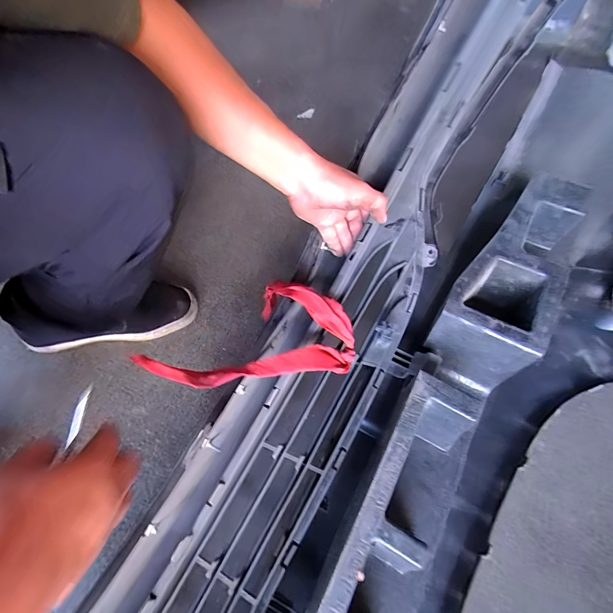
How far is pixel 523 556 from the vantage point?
1.443 ft

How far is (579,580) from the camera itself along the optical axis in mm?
428

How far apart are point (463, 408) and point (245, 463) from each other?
0.26 metres

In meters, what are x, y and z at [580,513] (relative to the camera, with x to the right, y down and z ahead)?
(0.388, 0.294, 0.467)

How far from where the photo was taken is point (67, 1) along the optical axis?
237 mm

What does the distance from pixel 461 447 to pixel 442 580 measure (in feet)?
0.52

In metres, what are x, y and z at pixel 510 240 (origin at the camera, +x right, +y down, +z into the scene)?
(0.274, -0.088, 0.442)

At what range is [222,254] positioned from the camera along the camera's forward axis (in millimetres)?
701

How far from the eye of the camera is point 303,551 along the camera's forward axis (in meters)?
0.43

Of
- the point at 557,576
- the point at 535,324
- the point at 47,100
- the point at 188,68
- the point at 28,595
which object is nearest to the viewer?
the point at 28,595

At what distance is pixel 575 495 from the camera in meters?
0.48

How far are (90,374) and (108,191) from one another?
0.40 m

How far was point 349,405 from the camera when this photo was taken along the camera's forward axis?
438 mm

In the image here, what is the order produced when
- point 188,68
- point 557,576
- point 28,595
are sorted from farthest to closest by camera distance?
point 557,576, point 188,68, point 28,595

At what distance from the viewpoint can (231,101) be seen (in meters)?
0.34

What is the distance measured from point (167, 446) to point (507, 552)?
497 mm

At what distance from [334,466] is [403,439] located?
11.2 centimetres

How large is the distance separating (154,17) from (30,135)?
0.16 metres

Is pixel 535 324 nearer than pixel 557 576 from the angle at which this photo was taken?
Yes

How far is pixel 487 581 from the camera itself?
1.388ft

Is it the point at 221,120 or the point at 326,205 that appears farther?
the point at 326,205

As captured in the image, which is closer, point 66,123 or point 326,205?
point 66,123

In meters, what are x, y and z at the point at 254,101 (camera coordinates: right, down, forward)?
(-0.056, -0.220, 0.354)
